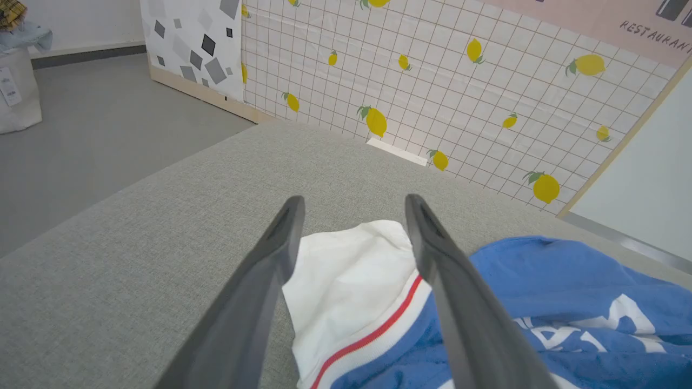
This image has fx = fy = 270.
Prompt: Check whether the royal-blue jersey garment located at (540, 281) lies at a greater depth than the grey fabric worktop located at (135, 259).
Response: yes

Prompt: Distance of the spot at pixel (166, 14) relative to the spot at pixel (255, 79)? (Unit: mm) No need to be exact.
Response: My estimate is 468 mm.

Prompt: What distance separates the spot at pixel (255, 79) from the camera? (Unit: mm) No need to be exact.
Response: I'd say 1053 mm.

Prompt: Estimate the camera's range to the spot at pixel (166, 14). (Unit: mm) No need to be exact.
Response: The camera is 1051 mm from the spot at pixel (166, 14).

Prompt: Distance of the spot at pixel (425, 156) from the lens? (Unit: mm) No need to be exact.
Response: Maybe 942 mm.

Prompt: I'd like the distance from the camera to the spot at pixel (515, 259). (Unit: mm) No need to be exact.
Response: About 273 mm.

